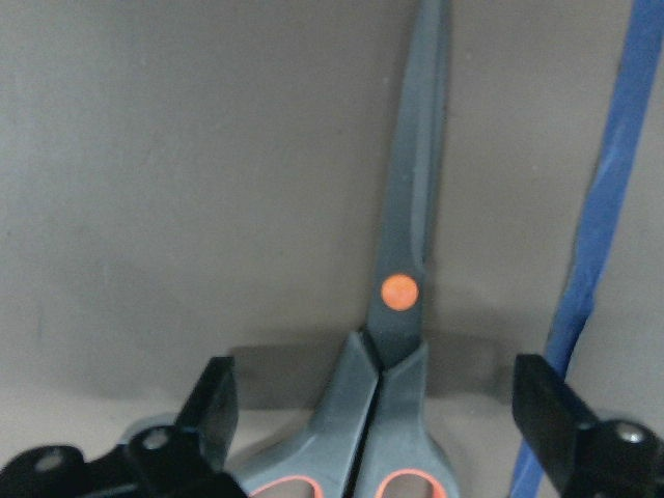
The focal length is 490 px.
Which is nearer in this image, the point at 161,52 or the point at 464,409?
the point at 161,52

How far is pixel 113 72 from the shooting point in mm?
125

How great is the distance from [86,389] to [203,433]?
66 mm

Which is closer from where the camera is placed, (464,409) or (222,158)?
(222,158)

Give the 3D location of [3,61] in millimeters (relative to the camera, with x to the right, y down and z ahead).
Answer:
(-87, -48, 124)

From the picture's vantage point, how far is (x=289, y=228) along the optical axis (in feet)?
0.45

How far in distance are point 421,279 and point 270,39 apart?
0.250 ft

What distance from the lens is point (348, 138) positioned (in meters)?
0.13

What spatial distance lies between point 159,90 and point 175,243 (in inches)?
1.63

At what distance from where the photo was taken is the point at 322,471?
0.454 feet

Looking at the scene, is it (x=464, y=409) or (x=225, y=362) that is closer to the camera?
(x=225, y=362)

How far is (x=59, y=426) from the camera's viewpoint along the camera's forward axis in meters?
0.15

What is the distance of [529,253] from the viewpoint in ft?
0.46

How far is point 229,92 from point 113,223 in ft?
0.16

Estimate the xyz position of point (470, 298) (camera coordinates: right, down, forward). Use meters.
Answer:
(0.038, 0.015, 0.143)

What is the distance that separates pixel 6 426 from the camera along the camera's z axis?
6.01 inches

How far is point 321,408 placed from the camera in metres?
0.14

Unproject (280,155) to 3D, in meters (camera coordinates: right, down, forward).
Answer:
(-0.016, -0.025, 0.131)

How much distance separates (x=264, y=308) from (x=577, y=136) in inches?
3.93

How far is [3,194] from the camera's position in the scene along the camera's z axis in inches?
5.25

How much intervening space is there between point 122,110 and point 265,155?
0.04m
